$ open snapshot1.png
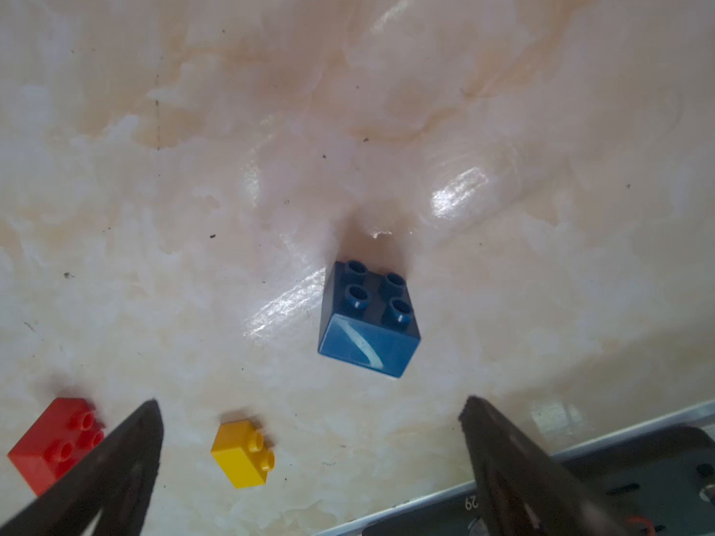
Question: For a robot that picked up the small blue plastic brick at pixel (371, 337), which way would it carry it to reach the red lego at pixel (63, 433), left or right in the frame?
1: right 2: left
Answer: 2

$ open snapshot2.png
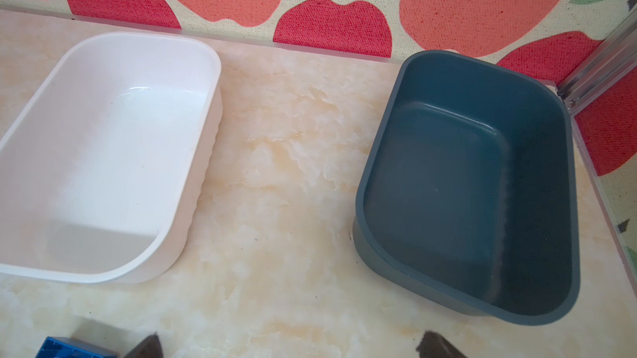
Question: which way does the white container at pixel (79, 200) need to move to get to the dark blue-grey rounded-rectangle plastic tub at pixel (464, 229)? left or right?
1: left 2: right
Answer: 2

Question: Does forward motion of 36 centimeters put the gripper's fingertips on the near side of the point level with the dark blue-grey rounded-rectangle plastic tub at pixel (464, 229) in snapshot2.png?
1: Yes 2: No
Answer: 2

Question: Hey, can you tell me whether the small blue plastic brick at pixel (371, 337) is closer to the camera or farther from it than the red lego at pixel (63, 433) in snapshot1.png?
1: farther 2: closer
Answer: 2

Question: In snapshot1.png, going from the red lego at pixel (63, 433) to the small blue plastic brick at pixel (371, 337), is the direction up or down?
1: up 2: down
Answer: 1

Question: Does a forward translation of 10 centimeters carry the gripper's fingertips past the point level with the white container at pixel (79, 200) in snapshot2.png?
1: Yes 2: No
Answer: 2

